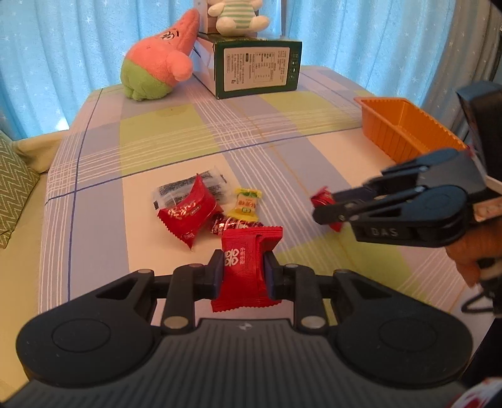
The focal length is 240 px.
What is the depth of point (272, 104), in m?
0.449
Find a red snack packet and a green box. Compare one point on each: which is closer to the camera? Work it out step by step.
Red snack packet: pixel (185, 218), depth ≈ 21.3 cm
Green box: pixel (231, 65), depth ≈ 41.1 cm
Depths: 21.3 < 41.1
Answer: red snack packet
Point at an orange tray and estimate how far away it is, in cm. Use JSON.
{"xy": [420, 138], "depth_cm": 41.2}
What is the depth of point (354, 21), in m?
0.620
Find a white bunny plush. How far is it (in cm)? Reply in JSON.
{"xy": [237, 18], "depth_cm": 36.3}
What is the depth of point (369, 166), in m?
0.337
